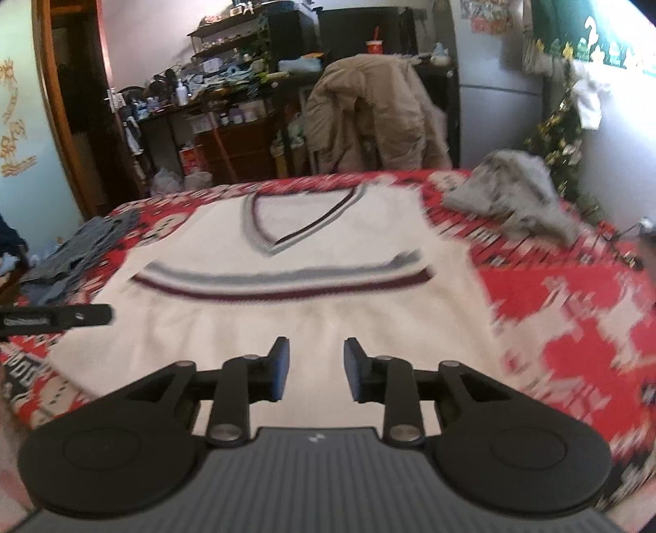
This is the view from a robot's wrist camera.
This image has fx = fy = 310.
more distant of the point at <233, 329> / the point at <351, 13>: The point at <351, 13>
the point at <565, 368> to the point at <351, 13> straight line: 211.9 cm
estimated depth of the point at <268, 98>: 163.5 cm
